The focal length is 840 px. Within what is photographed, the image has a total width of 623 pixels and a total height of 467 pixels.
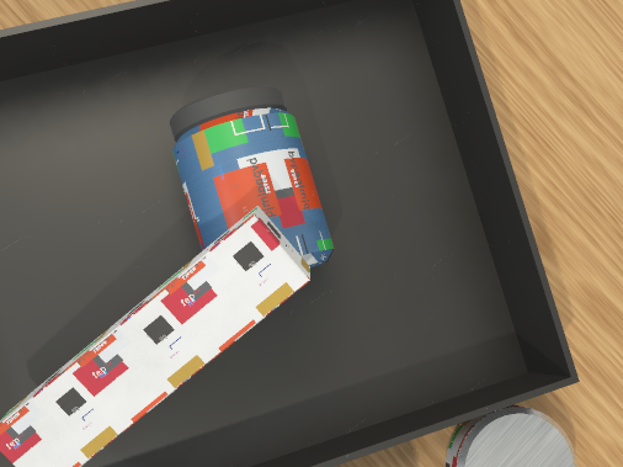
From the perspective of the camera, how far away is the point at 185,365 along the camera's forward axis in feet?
1.519

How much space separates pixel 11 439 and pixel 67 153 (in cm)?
19.3

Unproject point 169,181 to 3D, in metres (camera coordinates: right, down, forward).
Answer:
(-0.096, -0.035, 0.572)

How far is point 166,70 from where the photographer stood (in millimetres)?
581

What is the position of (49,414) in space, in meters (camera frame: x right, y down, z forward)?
(-0.144, 0.100, 0.467)

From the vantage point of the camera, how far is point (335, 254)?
580 mm

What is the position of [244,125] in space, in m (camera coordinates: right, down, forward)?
(-0.040, -0.064, 0.502)

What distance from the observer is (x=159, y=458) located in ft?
1.801

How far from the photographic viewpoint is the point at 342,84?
23.47 inches

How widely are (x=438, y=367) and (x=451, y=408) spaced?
0.046m

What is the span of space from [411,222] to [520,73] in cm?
14.2

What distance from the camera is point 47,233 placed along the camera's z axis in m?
0.558

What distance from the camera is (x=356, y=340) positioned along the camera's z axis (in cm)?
57.5

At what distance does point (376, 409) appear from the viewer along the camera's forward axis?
571mm

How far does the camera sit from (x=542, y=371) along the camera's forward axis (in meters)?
0.560
